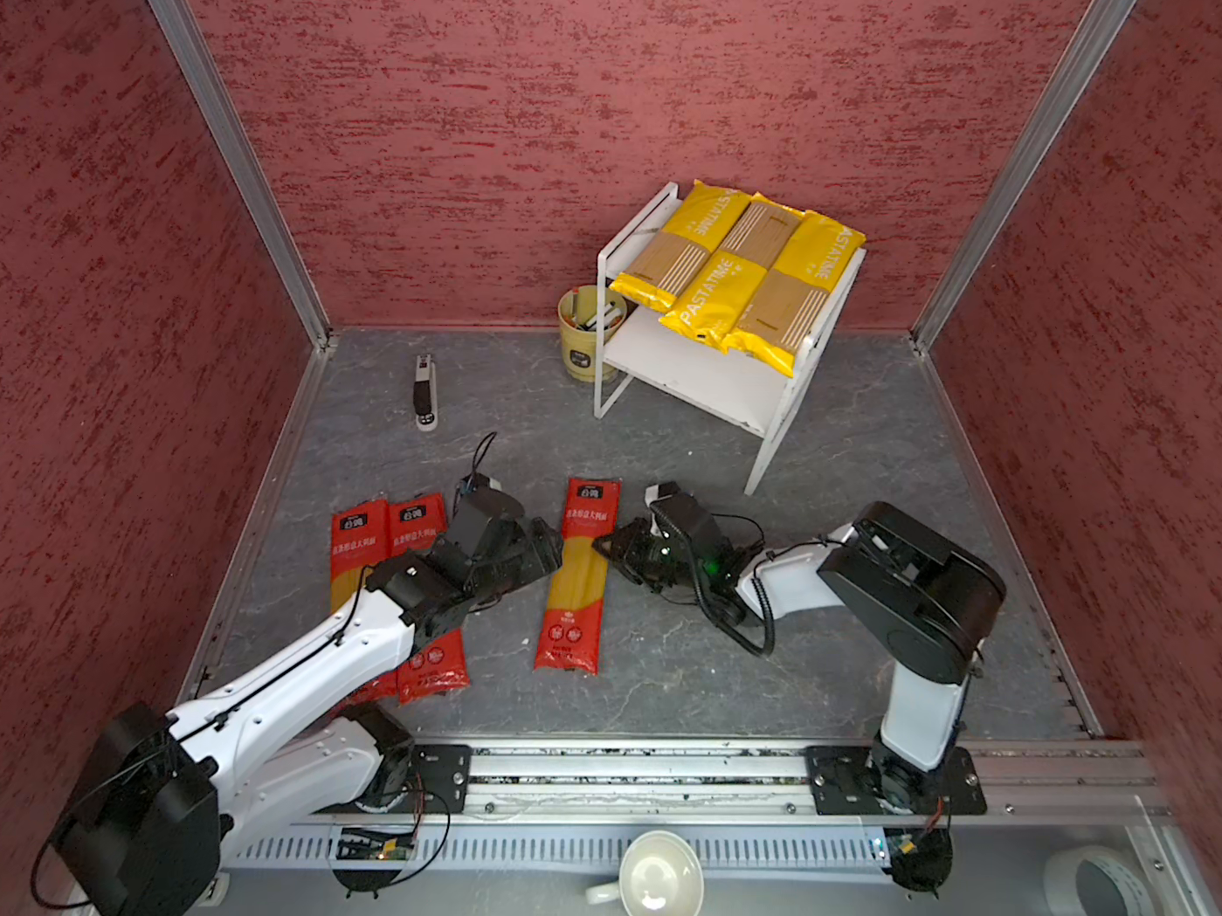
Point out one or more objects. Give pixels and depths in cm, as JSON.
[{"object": "black white stapler", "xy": [425, 371], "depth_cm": 111.3}, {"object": "aluminium mounting rail", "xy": [563, 779], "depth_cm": 76.7}, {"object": "white cup", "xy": [660, 869], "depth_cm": 69.7}]
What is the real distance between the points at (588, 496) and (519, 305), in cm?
43.7
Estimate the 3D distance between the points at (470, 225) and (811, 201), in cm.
56.9
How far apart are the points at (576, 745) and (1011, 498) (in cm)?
78.4
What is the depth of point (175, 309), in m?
0.84
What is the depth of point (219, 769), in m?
0.42
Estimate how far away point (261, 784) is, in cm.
51.4
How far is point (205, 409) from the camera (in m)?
0.90
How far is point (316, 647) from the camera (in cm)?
50.4
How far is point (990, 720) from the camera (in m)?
0.81
